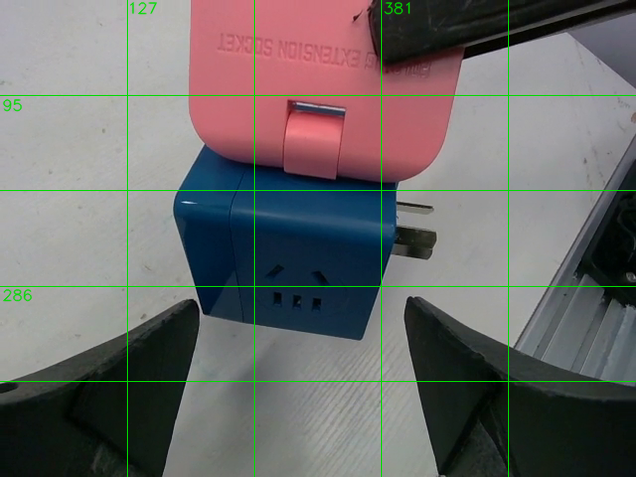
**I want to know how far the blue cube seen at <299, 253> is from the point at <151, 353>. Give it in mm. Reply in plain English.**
Straight-line distance, the blue cube seen at <299, 253> to the point at <151, 353>: 50 mm.

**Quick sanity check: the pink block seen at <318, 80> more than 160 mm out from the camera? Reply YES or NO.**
NO

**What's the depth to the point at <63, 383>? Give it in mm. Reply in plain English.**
The range from the camera to the point at <63, 383> is 76 mm.

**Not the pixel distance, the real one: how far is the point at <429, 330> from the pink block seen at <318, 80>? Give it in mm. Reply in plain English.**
The distance from the point at <429, 330> to the pink block seen at <318, 80> is 80 mm.

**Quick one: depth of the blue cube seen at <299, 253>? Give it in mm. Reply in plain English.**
In camera coordinates, the blue cube seen at <299, 253> has a depth of 102 mm.

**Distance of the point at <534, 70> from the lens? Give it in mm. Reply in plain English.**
In this image, the depth of the point at <534, 70> is roughly 454 mm.

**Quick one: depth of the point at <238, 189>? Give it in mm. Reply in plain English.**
The point at <238, 189> is at a depth of 99 mm.

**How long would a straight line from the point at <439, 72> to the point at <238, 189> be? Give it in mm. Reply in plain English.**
A straight line from the point at <439, 72> to the point at <238, 189> would be 55 mm long.

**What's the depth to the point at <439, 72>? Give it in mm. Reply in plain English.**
As far as I can tell, the point at <439, 72> is 87 mm from the camera.

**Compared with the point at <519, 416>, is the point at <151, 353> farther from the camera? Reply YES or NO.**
YES

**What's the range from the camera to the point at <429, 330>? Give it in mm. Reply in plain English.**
Seen from the camera, the point at <429, 330> lies at a depth of 121 mm.

